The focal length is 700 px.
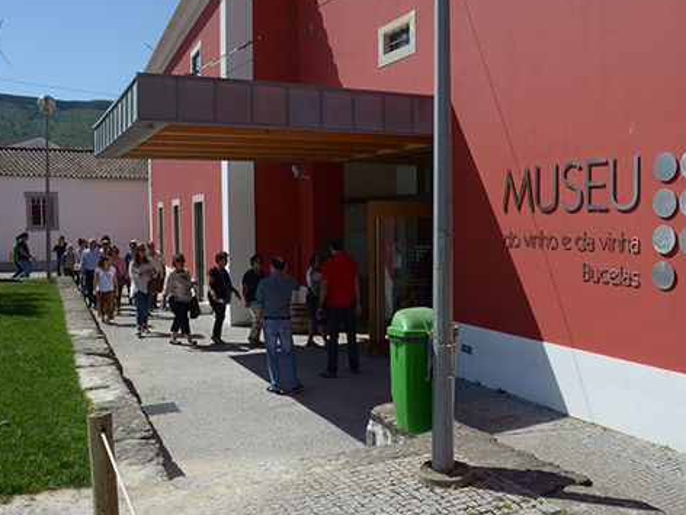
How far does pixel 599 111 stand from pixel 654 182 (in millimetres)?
1007

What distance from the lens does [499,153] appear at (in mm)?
8103

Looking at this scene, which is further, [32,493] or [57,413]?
[57,413]

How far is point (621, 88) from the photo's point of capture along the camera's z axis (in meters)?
6.38

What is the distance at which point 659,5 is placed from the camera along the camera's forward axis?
5962 mm

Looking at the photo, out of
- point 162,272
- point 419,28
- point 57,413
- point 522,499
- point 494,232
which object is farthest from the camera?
point 162,272

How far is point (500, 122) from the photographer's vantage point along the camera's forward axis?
26.4ft

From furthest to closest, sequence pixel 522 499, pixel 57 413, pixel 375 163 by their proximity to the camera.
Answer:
pixel 375 163 > pixel 57 413 > pixel 522 499

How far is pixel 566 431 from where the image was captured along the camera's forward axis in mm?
6509

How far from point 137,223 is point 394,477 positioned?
110 ft

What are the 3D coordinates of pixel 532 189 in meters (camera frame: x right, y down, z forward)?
(2.07, -0.74, 7.55)

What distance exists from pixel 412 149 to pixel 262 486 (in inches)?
272

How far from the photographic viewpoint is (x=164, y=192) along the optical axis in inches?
966

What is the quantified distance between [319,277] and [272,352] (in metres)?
2.59

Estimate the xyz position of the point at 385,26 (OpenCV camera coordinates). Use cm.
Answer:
(66, -356, 1081)

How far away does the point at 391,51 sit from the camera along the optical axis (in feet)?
35.6

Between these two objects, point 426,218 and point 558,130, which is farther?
point 426,218

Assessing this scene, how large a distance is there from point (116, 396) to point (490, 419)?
12.4ft

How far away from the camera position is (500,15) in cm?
800

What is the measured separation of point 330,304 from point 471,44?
391 centimetres

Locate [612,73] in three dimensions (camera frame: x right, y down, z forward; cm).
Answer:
(253, -173, 648)

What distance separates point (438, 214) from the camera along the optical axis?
4.72m

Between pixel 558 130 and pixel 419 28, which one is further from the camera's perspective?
pixel 419 28
